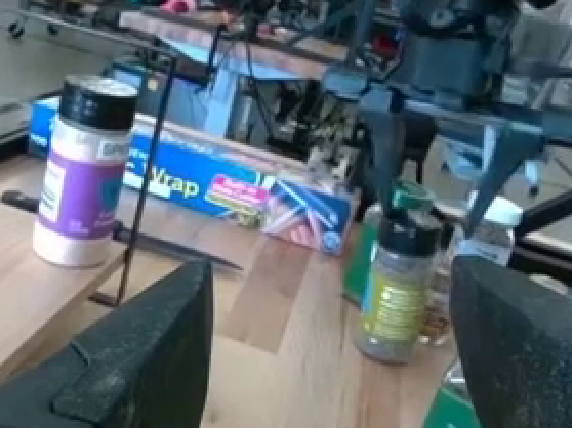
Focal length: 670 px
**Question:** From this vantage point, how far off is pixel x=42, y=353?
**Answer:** About 38.2 cm from the camera.

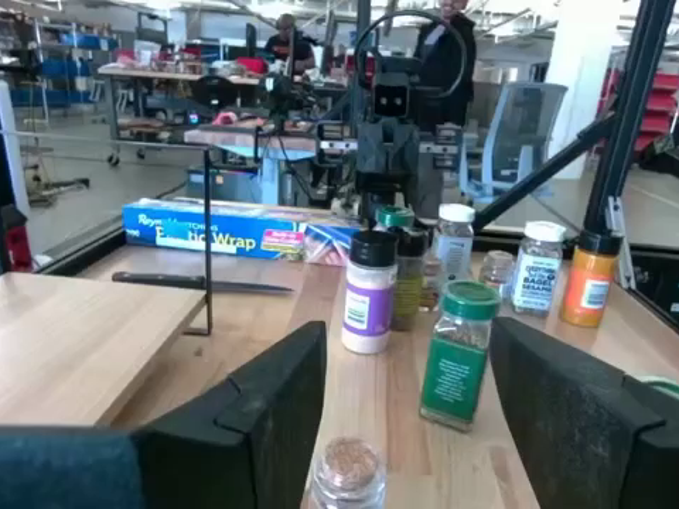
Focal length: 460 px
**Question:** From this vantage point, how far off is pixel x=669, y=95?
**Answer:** About 385.9 cm from the camera.

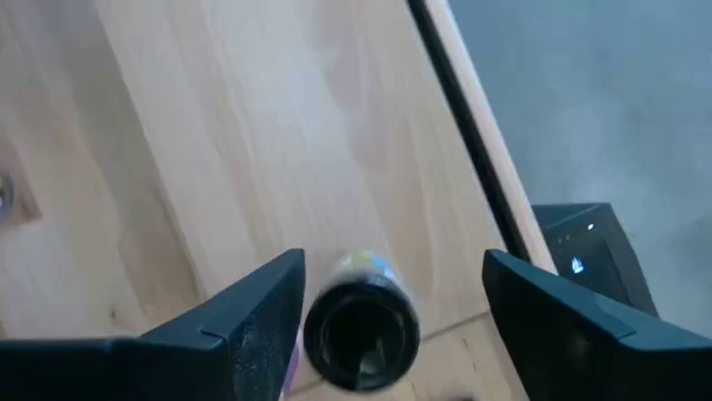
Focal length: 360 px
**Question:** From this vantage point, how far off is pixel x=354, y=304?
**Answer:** About 13.6 cm from the camera.

